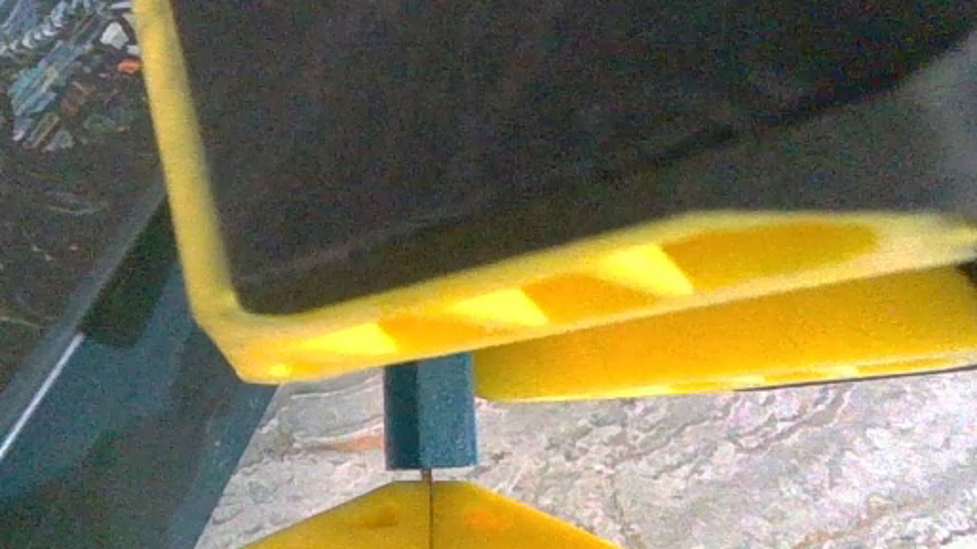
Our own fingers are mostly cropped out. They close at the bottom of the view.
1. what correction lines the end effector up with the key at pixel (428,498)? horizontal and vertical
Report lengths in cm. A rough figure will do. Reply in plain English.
0 centimeters left and 1 centimeter up, roughly.
